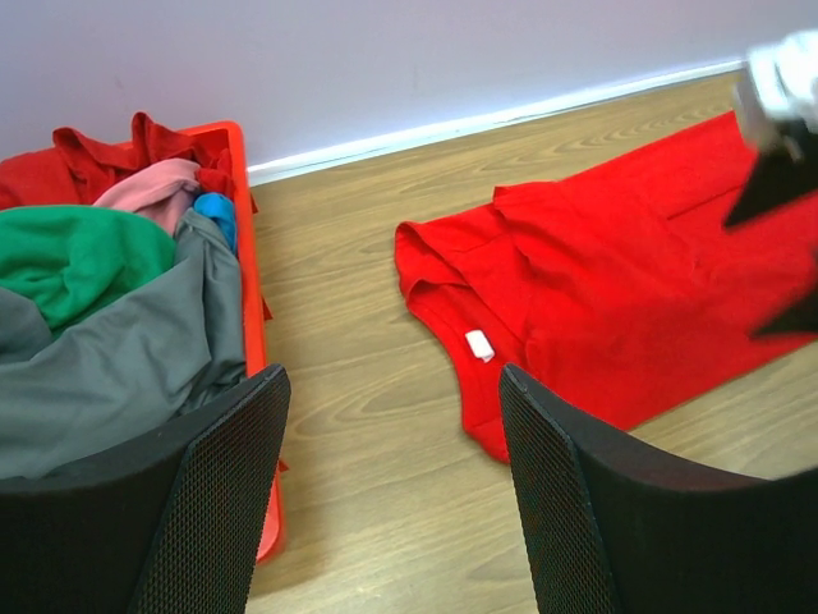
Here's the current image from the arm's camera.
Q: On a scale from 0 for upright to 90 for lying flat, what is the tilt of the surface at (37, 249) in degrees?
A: 45
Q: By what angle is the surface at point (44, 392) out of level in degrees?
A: 50
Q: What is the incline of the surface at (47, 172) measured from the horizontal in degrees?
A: 2
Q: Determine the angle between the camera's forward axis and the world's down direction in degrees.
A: 34
